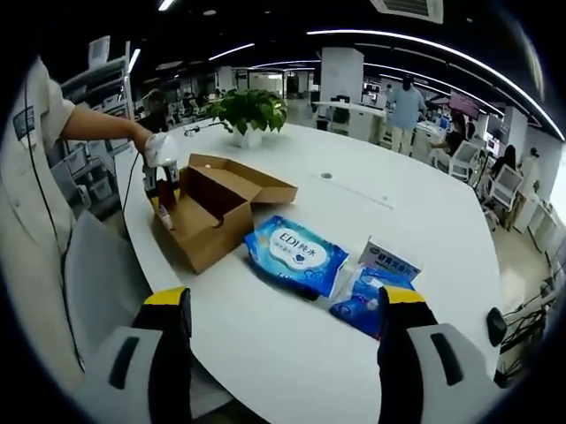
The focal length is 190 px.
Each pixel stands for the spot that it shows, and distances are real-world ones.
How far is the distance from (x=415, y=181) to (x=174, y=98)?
669.7cm

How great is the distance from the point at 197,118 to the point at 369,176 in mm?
5363

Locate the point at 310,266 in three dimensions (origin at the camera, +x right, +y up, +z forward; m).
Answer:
(0.045, -0.096, 0.299)

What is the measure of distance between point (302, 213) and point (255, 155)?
435 millimetres

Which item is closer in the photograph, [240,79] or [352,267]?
[352,267]

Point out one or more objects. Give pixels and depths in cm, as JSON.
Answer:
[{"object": "smaller blue packet", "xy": [371, 296], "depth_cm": 22.6}, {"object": "green potted plant", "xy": [247, 110], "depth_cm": 71.7}, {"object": "box", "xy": [217, 212], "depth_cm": 45.6}, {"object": "blue pack", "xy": [296, 254], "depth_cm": 31.6}]

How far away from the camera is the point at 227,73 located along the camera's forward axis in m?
4.96

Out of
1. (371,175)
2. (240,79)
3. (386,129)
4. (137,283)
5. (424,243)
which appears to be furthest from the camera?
(240,79)

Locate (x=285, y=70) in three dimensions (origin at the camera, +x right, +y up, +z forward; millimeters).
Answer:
(42, 4689, 5022)

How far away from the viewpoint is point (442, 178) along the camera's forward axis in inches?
26.23

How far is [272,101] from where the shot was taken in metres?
0.75

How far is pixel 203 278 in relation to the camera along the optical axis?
0.31m

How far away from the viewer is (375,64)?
411.1 centimetres

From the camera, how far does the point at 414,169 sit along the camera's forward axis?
2.370 feet

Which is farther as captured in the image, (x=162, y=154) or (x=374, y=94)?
(x=374, y=94)

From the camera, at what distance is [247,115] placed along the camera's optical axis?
2.391 feet

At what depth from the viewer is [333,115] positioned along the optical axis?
4.09 meters

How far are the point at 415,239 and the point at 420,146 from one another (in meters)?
2.72
